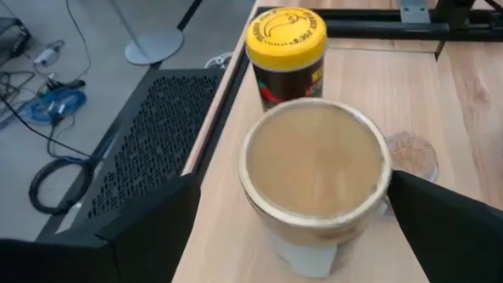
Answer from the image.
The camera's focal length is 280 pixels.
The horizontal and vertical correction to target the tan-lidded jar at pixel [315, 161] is 7 millimeters right and 7 millimeters up.
